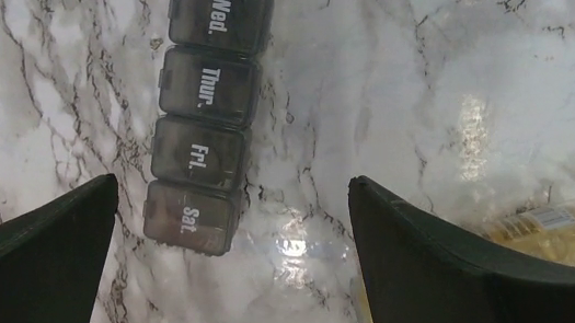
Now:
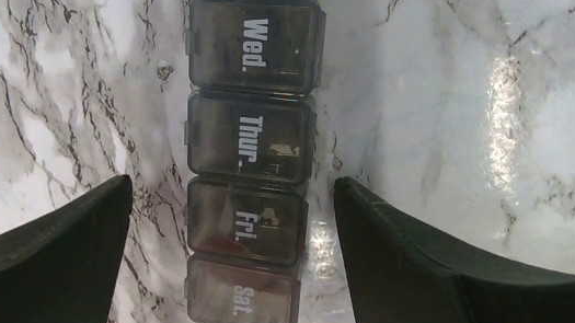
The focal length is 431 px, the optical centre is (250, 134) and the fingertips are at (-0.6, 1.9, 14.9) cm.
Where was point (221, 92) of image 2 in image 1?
[191, 49]
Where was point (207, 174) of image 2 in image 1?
[173, 113]
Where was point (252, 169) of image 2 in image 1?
[208, 110]
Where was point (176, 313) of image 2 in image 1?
[153, 252]
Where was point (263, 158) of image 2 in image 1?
[217, 102]
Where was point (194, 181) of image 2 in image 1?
[162, 118]
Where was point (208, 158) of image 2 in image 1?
[175, 100]
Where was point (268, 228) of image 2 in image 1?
[216, 158]
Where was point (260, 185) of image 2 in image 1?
[213, 124]
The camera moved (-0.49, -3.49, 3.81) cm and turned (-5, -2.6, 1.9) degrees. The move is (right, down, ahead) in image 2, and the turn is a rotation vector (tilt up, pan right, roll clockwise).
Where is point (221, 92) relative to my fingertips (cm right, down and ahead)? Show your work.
Match in image 1: (191, 49)
Lens distortion: small
Without the rotation = (191, 49) rotated by (5, 2.6, -1.9) degrees = (206, 11)
Parallax in y = 11 - 92 = -81 px
Pixels from centre = 11 - 134 = -123 px
Depth = (focal length × move down - pixels from centre × move ahead) / parallax = (431 × (-3.49) - (-123) × 3.81) / (-81) = (-1504.19 - (-468.63)) / (-81) = -1035.56 / (-81) = 12.8 cm
Right of the camera = (x - centre x) × depth / focal length = (221 - 250) × 12.8 / 431 = -0.9 cm
Down from the camera = (y - centre y) × depth / focal length = (92 - 134) × 12.8 / 431 = -1.2 cm
From the fingertips = (right, down, depth) - fingertips = (-0.9, -1.2, 12.8) - (-0.6, 1.9, 14.9) = (-0.3, -3.1, -2.1) cm
Between the fingers? no
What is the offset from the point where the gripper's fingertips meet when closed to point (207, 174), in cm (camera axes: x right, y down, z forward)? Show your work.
Match in image 1: (173, 113)
Lens distortion: small
Without the rotation = (173, 113) rotated by (5, 2.6, -1.9) degrees = (191, 78)
Parallax in y = 78 - 174 = -96 px
Pixels from centre = 78 - 134 = -56 px
Depth = (focal length × move down - pixels from centre × move ahead) / parallax = (431 × (-3.49) - (-56) × 3.81) / (-96) = (-1504.19 - (-213.36)) / (-96) = -1290.83 / (-96) = 13.4 cm
Right of the camera = (x - centre x) × depth / focal length = (207 - 250) × 13.4 / 431 = -1.3 cm
Down from the camera = (y - centre y) × depth / focal length = (174 - 134) × 13.4 / 431 = 1.2 cm
From the fingertips = (right, down, depth) - fingertips = (-1.3, 1.2, 13.4) - (-0.6, 1.9, 14.9) = (-0.7, -0.7, -1.5) cm
Between the fingers? maybe
